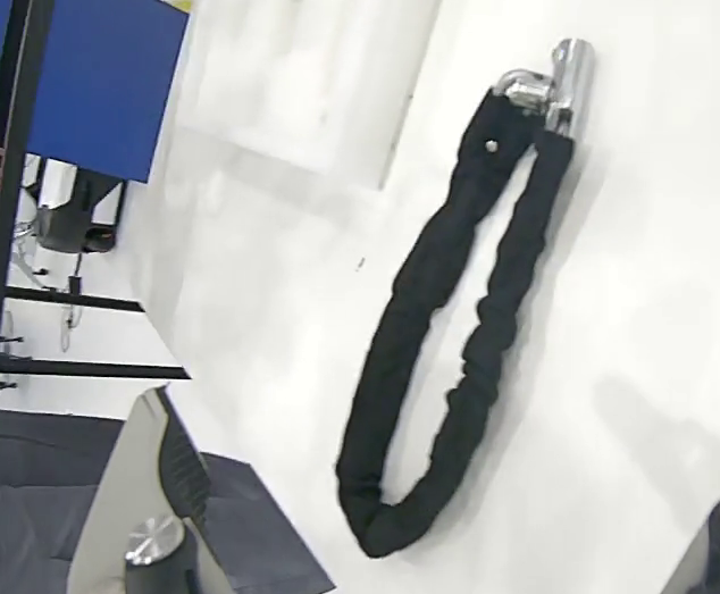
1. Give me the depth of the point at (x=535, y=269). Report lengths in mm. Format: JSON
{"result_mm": 278}
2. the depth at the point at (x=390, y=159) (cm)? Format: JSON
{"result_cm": 38.4}
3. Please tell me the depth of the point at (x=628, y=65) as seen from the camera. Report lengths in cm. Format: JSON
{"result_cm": 25.2}
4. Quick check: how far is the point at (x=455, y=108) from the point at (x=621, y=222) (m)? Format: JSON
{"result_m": 0.144}
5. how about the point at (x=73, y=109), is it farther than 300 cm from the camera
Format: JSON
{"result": false}
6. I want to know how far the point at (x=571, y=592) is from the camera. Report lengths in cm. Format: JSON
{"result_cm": 23.2}
